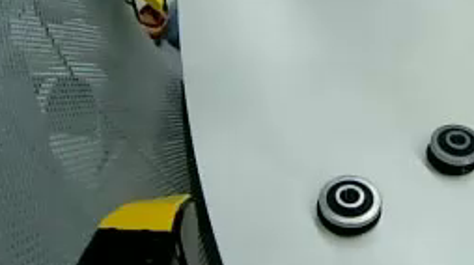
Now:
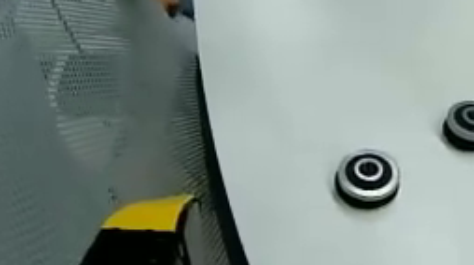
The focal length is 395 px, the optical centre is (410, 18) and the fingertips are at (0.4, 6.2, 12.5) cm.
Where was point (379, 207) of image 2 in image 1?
[361, 233]
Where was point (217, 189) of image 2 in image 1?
[201, 215]
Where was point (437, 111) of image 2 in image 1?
[420, 135]
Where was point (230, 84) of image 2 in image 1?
[216, 108]
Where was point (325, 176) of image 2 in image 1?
[307, 203]
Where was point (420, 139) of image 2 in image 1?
[403, 163]
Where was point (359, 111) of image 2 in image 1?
[343, 134]
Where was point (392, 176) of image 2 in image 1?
[374, 202]
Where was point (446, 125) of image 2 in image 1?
[430, 150]
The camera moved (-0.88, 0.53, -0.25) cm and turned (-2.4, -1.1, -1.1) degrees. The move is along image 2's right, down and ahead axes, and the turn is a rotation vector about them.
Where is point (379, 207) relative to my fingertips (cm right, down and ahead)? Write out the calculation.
In image 1: (361, 233)
Lens distortion: too large to triangulate
Depth ≈ 24.0 cm
Right of the camera ≈ -2.1 cm
Down from the camera ≈ 12.6 cm
From the fingertips = (right, down, depth) - fingertips = (-2.1, 12.6, 24.0) - (0.4, 6.2, 12.5) = (-2.5, 6.4, 11.5) cm
Between the fingers? no
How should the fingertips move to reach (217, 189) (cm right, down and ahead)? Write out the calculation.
In image 1: (201, 215)
Lens distortion: too large to triangulate
Depth ≈ 25.1 cm
Right of the camera ≈ -14.6 cm
Down from the camera ≈ 12.9 cm
From the fingertips = (right, down, depth) - fingertips = (-14.6, 12.9, 25.1) - (0.4, 6.2, 12.5) = (-15.0, 6.7, 12.6) cm
Between the fingers? no
